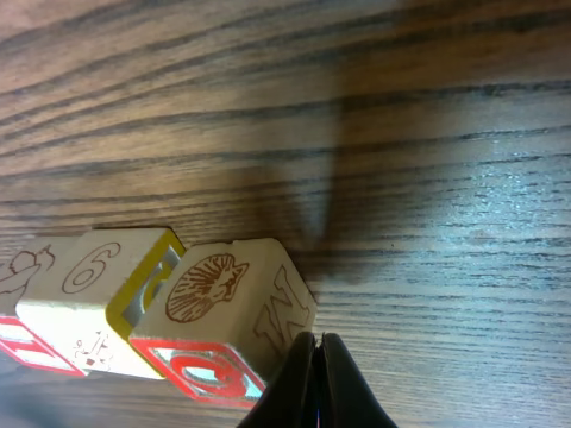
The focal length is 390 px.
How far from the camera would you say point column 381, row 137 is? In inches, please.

It's about 2.8 inches away.

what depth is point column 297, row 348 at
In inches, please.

I'd say 3.2 inches.

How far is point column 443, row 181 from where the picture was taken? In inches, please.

Looks like 2.8 inches.

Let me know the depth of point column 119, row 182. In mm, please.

Roughly 103 millimeters from the viewpoint.

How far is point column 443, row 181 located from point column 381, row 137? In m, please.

They're about 0.015 meters apart.

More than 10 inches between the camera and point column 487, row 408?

nope

